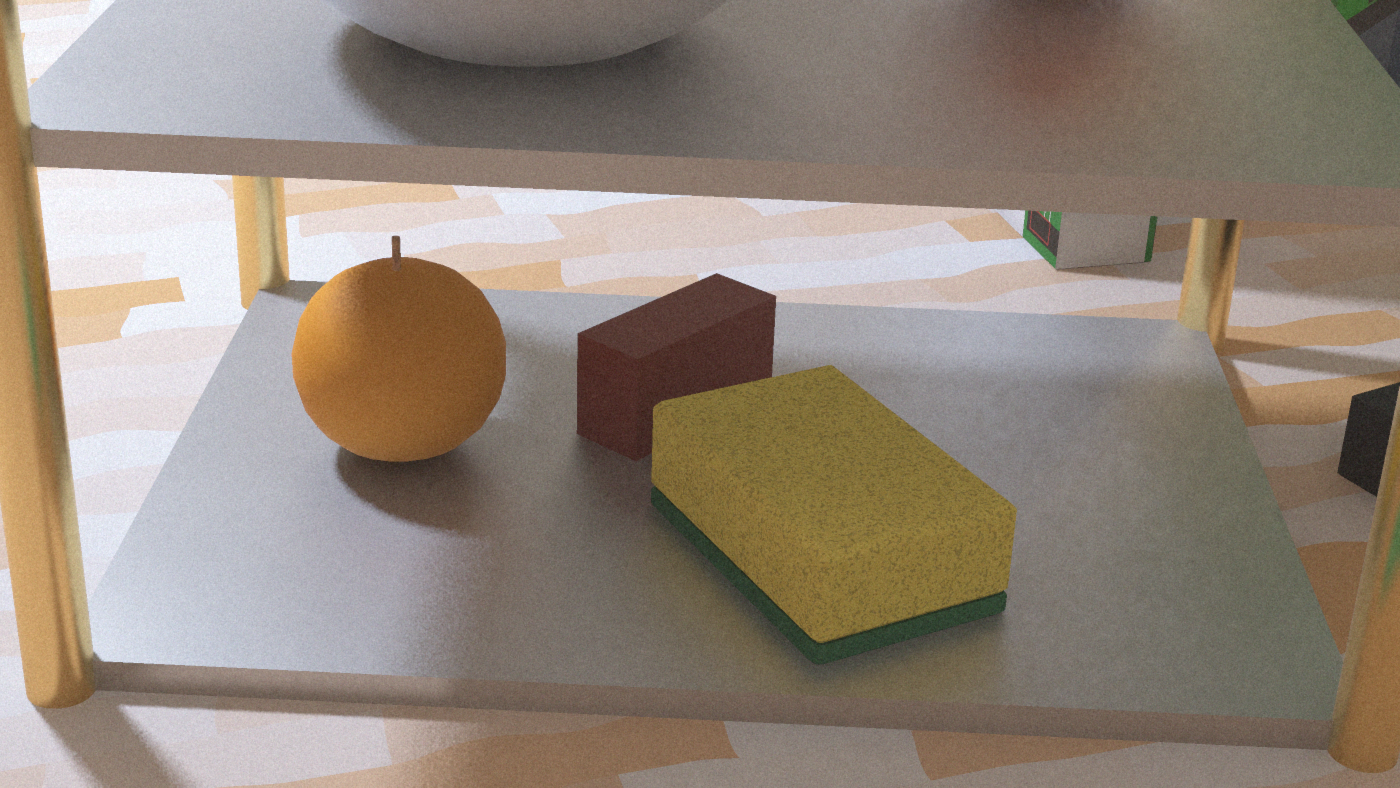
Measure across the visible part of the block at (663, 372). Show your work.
Real size: about 7.0 cm
Opposite edges: (577, 410), (774, 324)
Size in pixels = sqrt((774 - 577)^2 + (410 - 324)^2) = 215 px
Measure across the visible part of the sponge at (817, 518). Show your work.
Real size: about 6.8 cm
Opposite edges: (743, 594), (910, 425)
Size in pixels = sqrt((910 - 743)^2 + (594 - 425)^2) = 238 px
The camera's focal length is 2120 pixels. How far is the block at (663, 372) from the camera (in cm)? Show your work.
Distance = focal length * real size / size in pixels = 2120 * 7.0 / 215 = 69.0 cm
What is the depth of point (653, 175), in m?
0.471
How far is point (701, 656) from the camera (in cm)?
54.7
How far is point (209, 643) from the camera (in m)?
0.545
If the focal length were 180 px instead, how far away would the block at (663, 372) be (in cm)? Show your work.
Distance = focal length * real size / size in pixels = 180 * 7.0 / 215 = 5.9 cm
